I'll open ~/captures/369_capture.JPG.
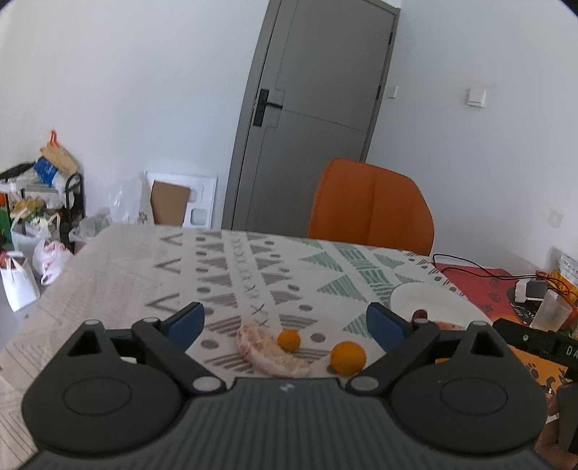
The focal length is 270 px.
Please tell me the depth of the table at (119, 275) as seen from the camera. 31 centimetres
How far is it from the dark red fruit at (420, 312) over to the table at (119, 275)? 42 centimetres
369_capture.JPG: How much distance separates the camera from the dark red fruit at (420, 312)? 34 centimetres
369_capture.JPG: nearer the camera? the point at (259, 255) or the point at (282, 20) The point at (259, 255)
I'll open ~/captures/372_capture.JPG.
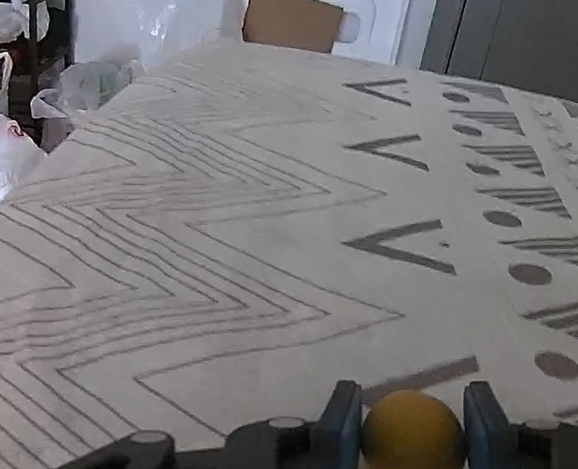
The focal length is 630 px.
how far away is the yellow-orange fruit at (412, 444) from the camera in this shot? 12 centimetres
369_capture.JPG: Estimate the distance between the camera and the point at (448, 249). 103 centimetres
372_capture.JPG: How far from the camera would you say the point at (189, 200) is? 26 centimetres
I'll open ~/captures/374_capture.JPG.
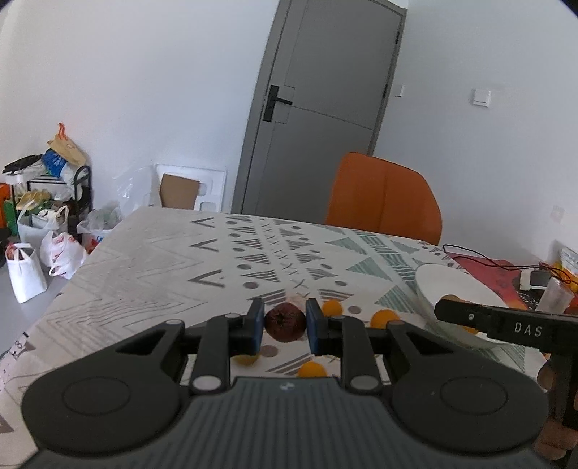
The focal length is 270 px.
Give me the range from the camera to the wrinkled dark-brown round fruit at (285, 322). 13 centimetres
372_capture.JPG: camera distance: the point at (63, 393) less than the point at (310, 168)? Yep
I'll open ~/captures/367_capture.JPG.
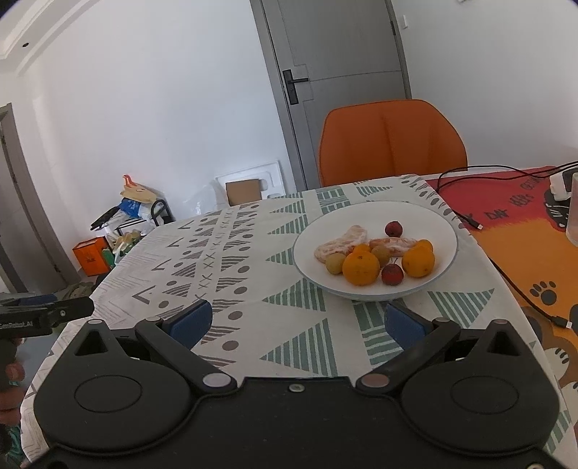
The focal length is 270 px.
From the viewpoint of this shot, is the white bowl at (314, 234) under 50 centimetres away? Yep
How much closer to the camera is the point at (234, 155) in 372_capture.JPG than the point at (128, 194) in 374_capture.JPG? 103 centimetres
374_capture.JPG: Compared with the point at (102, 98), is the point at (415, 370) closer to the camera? Yep
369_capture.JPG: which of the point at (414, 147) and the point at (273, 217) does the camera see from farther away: The point at (273, 217)
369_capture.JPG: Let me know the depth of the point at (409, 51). 124 centimetres
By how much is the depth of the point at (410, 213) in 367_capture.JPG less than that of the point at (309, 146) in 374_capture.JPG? 128 centimetres
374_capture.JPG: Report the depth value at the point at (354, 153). 80 centimetres
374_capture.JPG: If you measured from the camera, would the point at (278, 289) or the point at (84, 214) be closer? The point at (278, 289)
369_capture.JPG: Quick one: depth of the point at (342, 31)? 130 centimetres
